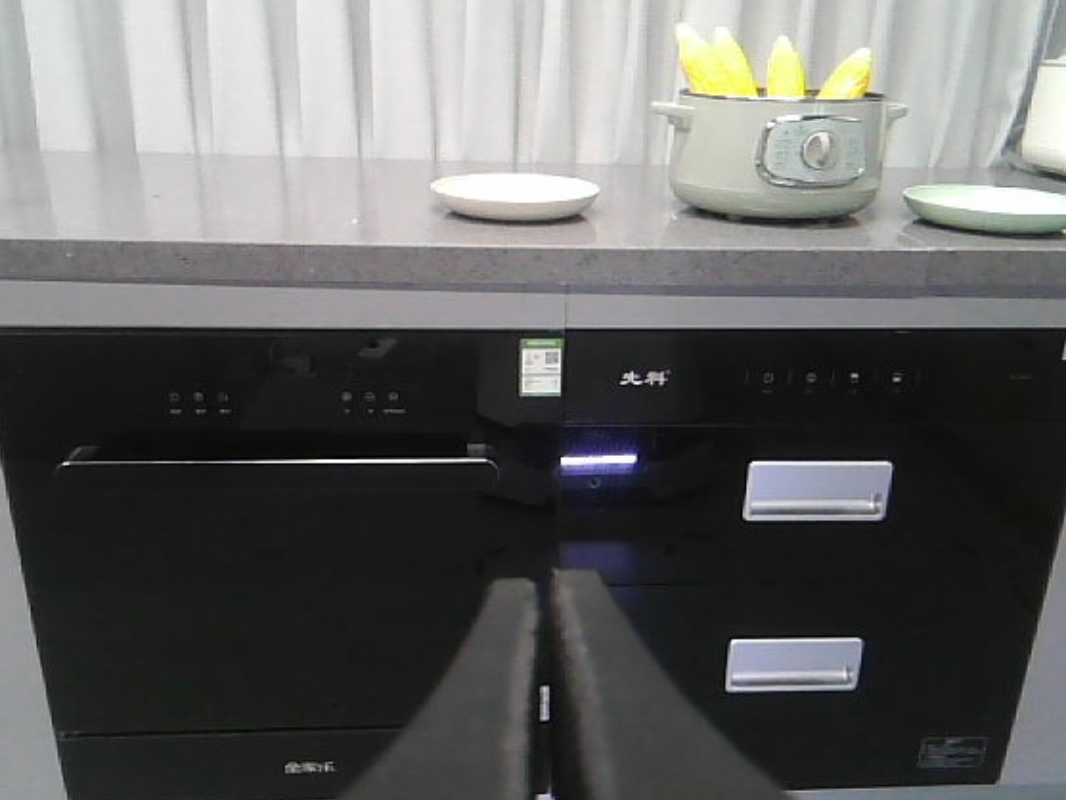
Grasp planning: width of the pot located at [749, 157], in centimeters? 12.3
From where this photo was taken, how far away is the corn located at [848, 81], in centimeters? 111.5
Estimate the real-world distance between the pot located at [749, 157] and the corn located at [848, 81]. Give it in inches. 7.6
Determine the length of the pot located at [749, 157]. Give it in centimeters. 24.7
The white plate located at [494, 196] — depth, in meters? 1.102
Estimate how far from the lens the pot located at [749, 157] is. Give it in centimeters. 102.9
